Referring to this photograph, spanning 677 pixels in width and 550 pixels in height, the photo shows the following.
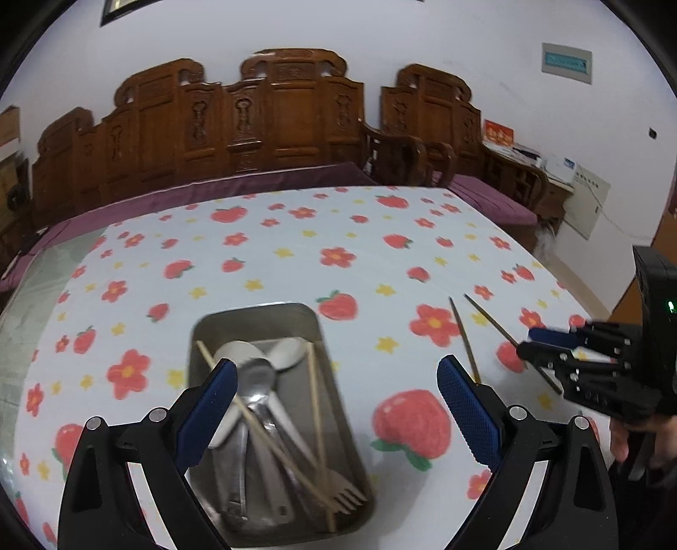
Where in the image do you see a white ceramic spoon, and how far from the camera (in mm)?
[238, 354], 230 mm

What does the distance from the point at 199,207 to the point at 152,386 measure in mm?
461

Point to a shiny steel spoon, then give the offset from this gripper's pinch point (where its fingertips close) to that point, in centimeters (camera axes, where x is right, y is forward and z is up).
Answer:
(257, 377), offset (-7.2, 8.6, -4.6)

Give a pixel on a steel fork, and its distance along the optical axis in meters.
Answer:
[345,496], 0.156 meters

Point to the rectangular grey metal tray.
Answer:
[254,316]

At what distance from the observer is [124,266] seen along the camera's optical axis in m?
0.364

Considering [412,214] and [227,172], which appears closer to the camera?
[412,214]

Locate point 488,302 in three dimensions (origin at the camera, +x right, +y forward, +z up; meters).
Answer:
(0.228, 0.349, -0.023)

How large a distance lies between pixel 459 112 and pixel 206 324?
5.531 ft

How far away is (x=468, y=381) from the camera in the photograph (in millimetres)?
89

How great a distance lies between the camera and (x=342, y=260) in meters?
0.403

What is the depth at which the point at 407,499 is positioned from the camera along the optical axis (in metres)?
0.160

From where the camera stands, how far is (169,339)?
0.266 meters

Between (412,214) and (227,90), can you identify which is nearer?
(412,214)

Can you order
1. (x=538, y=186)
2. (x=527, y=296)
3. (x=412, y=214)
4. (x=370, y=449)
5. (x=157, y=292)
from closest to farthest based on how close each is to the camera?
(x=370, y=449) < (x=157, y=292) < (x=527, y=296) < (x=412, y=214) < (x=538, y=186)

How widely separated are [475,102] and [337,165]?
104.7cm

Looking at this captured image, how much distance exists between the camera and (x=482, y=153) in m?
1.297

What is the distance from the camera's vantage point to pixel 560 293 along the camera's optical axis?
38.1 centimetres

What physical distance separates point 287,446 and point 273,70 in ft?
4.560

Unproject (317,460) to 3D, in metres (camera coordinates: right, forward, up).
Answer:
(-0.017, 0.176, -0.140)

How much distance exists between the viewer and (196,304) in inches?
12.34
